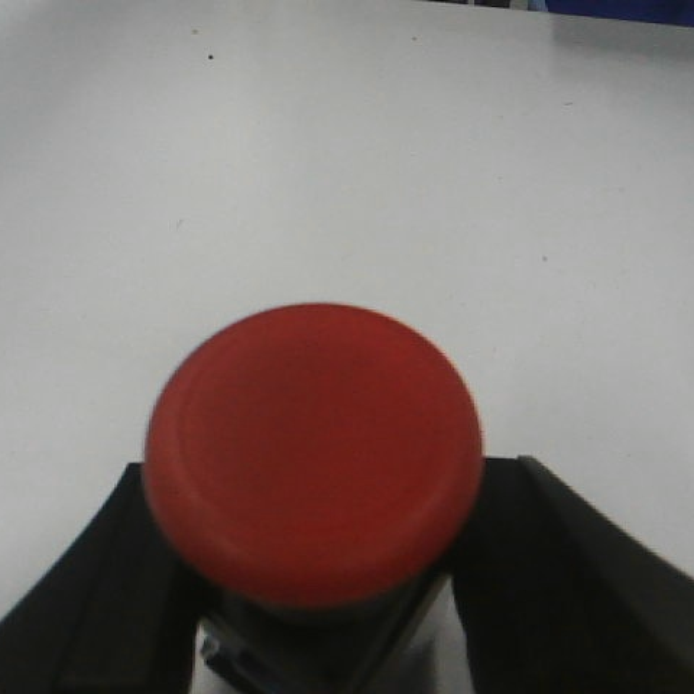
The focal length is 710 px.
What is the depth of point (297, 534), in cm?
7.3
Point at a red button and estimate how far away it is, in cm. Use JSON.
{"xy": [315, 448], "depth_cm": 8.0}
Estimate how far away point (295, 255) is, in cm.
19.7
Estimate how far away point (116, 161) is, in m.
0.223
